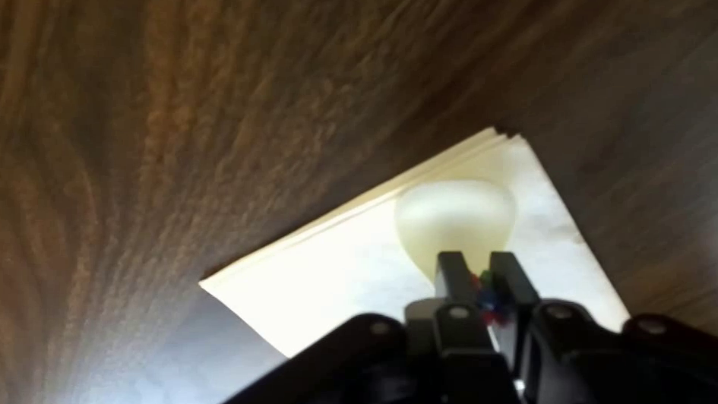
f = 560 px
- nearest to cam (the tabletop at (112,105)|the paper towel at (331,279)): the tabletop
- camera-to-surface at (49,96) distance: 157mm
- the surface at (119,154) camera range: 169mm
